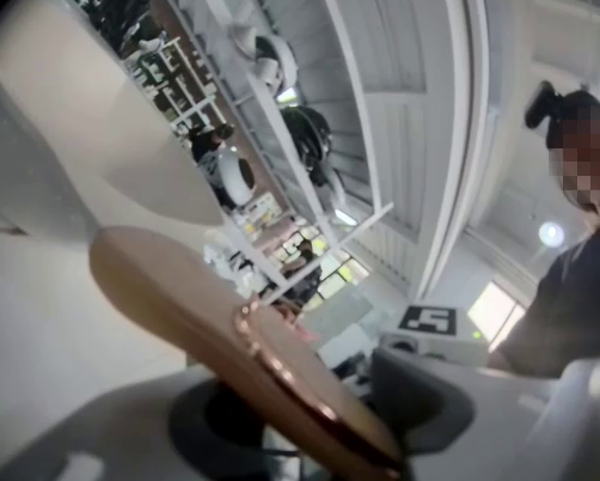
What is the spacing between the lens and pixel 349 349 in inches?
118.25

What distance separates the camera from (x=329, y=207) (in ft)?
3.207

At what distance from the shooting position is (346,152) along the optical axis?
1100 mm

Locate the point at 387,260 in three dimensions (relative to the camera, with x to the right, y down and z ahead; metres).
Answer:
(2.091, 0.444, 3.948)

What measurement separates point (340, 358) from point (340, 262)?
2.723 meters

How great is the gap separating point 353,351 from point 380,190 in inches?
117.51

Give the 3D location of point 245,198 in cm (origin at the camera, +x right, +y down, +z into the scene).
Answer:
(-26.8, -21.0, 88.2)

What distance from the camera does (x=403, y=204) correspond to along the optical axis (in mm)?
2378

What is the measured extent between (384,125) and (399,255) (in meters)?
2.484

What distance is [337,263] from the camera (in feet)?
16.703

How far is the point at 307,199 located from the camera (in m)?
0.885

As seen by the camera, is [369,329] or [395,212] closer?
[395,212]

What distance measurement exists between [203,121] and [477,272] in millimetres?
7487

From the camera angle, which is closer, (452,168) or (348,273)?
(452,168)

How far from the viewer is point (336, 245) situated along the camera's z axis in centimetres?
115.6

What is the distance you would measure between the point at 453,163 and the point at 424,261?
4.996 feet

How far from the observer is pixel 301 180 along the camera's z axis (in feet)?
2.667

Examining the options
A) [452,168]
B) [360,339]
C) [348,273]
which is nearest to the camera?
[452,168]

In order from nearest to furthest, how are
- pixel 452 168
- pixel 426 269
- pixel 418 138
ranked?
pixel 452 168 → pixel 418 138 → pixel 426 269

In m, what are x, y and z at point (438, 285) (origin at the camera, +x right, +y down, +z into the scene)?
(3.002, 0.925, 3.159)

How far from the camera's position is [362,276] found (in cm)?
454.8

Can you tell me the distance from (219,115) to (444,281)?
6.657 m

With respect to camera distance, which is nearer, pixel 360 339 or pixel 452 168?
pixel 452 168
